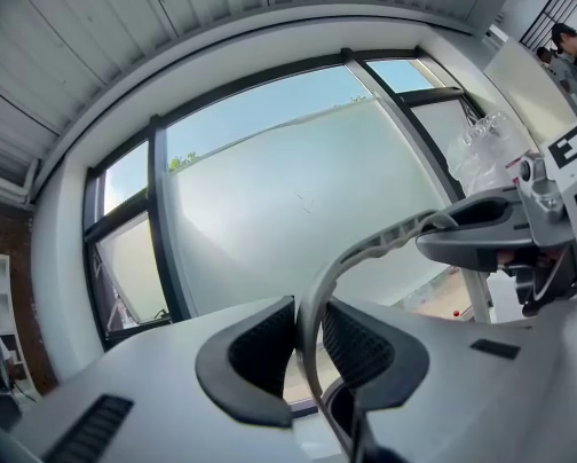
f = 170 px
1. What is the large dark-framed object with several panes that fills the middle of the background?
A window
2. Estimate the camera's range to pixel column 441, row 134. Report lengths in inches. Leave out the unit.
32.0
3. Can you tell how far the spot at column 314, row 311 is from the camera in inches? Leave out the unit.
3.5
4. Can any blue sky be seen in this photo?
Yes, through the upper panes.
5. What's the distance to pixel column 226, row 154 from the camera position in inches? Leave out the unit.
38.9
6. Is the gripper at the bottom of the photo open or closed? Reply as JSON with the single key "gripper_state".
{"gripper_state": "closed"}
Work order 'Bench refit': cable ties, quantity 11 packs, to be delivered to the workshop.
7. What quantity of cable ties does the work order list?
The work order lists 11 packs of cable ties.
